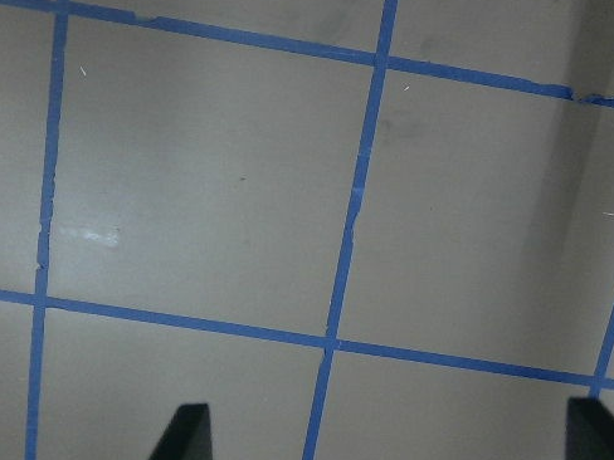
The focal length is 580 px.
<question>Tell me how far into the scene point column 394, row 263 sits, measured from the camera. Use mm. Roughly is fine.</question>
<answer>485 millimetres.</answer>
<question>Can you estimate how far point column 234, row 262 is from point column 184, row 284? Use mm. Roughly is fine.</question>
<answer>47 millimetres.</answer>
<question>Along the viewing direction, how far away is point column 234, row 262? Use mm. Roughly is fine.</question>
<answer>490 millimetres.</answer>
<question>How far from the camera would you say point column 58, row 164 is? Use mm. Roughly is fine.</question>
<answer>475 millimetres.</answer>
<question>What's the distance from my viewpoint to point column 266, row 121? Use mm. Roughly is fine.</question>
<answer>460 millimetres.</answer>
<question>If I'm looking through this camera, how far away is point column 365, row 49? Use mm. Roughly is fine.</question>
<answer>443 millimetres.</answer>
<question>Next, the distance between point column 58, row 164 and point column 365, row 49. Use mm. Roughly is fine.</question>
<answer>259 millimetres.</answer>
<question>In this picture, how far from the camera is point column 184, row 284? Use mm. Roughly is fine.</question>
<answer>496 millimetres.</answer>
